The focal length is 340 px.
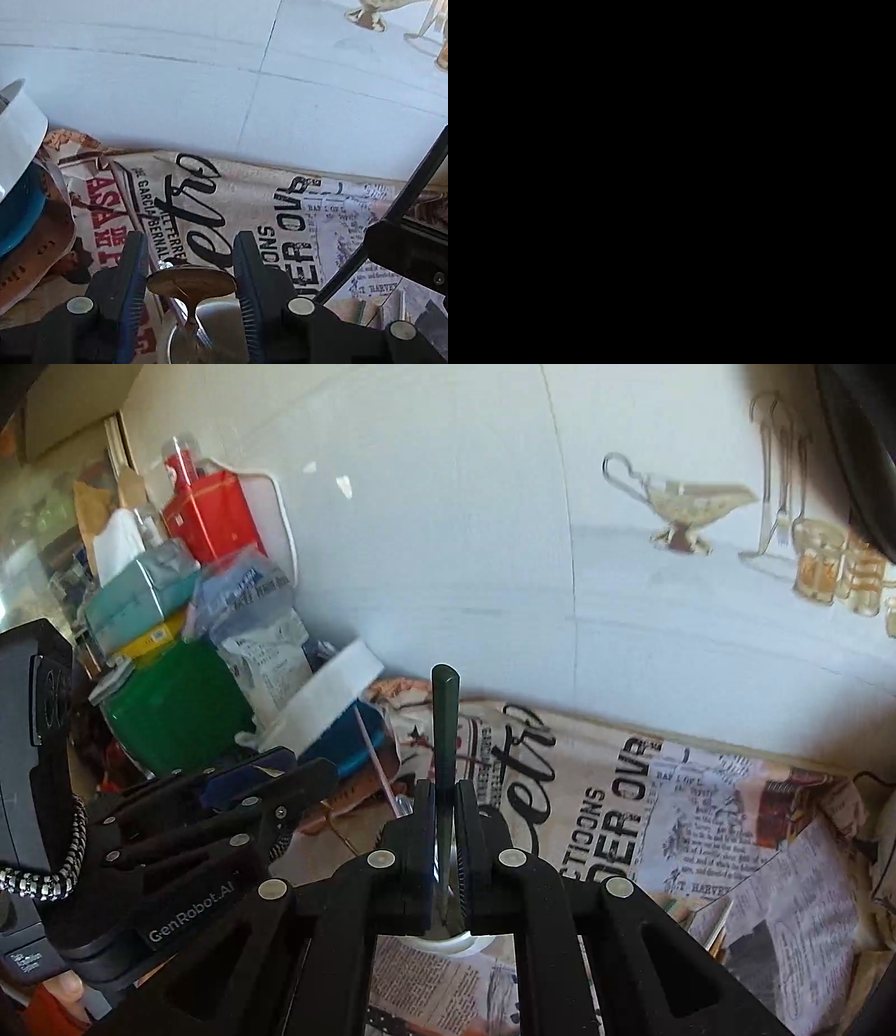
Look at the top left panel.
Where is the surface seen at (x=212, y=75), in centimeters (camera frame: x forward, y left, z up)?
(34.7, 1.1, 11.1)

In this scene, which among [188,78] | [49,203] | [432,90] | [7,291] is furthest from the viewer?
[432,90]

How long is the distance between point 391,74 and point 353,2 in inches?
4.18

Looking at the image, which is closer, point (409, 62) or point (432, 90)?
point (409, 62)

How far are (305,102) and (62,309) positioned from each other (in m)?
0.356

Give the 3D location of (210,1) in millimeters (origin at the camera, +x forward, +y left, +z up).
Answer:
(287, 10, 169)

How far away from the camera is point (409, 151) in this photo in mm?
450

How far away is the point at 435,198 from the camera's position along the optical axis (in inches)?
19.40

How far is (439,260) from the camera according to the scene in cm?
10.2

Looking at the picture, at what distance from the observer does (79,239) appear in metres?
0.352

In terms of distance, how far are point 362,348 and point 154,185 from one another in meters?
0.377

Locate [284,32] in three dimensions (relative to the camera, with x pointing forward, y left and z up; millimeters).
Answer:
(317, -63, 149)

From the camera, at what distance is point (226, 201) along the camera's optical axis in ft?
1.454

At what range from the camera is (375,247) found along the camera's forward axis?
0.126 meters

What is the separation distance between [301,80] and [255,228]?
0.612 ft

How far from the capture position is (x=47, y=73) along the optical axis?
0.321 m

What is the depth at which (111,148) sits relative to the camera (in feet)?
1.237

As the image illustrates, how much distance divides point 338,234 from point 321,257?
0.164 feet

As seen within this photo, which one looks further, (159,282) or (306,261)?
(306,261)

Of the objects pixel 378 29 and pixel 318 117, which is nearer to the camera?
pixel 378 29

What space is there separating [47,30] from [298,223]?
0.379 meters

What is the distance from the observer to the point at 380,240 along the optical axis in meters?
0.124

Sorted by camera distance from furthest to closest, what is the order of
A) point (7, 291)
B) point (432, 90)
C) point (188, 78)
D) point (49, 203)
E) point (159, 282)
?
point (432, 90)
point (188, 78)
point (49, 203)
point (7, 291)
point (159, 282)
